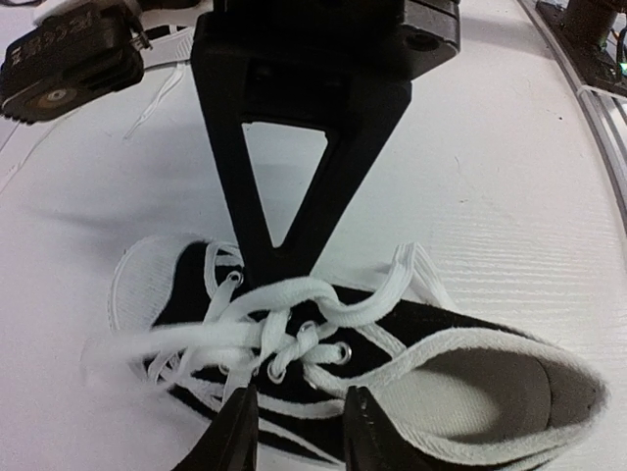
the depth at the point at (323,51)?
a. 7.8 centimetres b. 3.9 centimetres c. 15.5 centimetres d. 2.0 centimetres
a.
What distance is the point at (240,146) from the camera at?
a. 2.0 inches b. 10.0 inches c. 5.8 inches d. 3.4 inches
d.
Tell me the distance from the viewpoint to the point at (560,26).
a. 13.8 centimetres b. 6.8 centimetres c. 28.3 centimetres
c.
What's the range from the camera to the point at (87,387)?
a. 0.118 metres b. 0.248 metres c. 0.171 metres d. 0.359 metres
c.
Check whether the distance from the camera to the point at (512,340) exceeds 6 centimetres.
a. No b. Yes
b.
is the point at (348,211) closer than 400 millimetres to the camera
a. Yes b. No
a.
